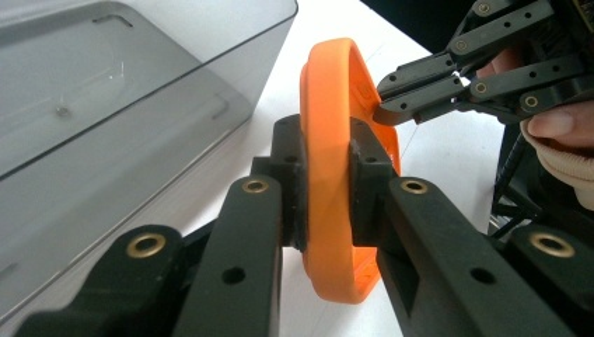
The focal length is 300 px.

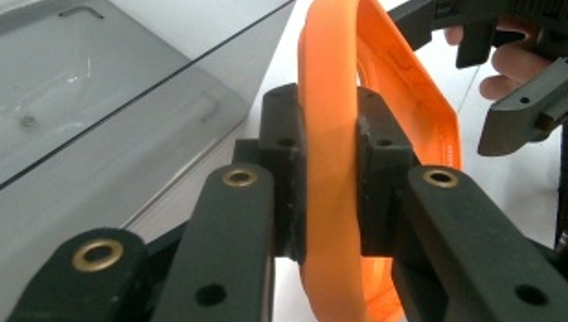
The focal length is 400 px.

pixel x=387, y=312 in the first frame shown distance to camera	20.7 centimetres
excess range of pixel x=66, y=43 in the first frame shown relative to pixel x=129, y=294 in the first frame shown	17.3 centimetres
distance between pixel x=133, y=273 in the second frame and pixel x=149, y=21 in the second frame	27.8 centimetres
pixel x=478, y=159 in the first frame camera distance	34.7 centimetres
